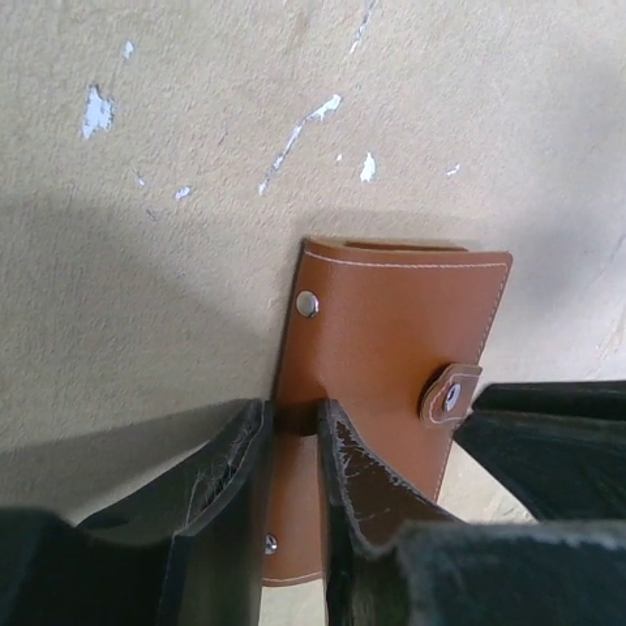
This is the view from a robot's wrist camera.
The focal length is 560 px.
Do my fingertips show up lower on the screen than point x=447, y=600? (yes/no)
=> No
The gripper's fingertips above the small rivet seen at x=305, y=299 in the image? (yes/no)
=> No
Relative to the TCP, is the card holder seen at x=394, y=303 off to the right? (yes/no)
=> Yes
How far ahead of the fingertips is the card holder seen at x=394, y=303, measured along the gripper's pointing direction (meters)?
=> 0.025 m
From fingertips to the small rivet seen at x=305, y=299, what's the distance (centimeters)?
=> 3.1 cm
